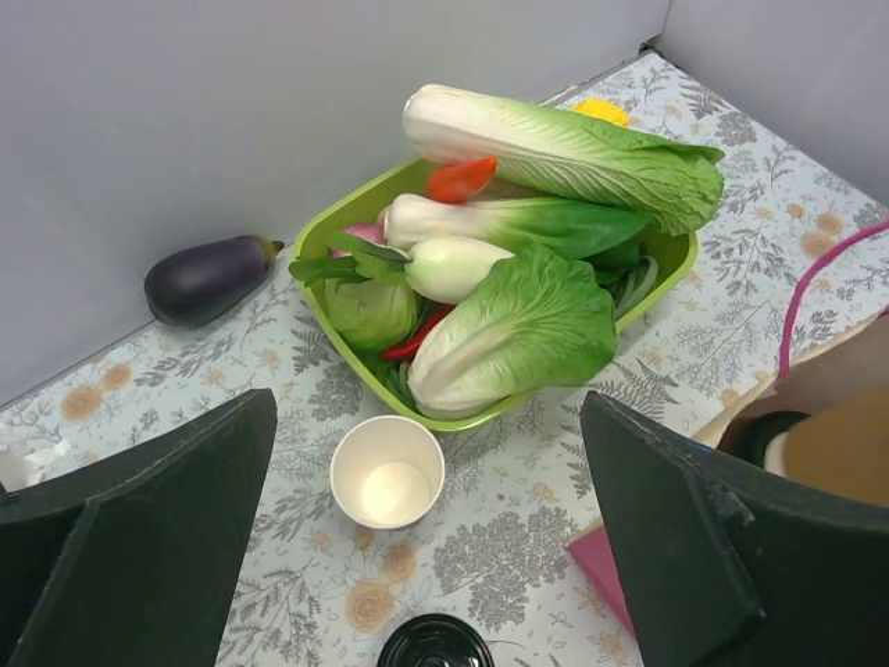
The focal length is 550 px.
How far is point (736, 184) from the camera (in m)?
0.66
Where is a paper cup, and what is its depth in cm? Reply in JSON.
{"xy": [386, 466], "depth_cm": 50.2}
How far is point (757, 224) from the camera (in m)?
0.63
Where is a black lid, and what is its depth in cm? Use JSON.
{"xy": [434, 639], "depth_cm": 41.9}
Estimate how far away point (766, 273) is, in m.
0.60
